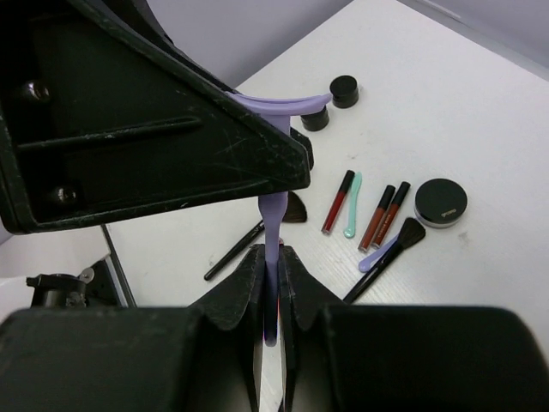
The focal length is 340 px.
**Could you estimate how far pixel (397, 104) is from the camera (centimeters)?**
54.3 cm

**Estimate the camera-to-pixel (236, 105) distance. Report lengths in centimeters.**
9.7 cm

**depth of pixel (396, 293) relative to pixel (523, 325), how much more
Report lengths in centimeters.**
39.4 cm

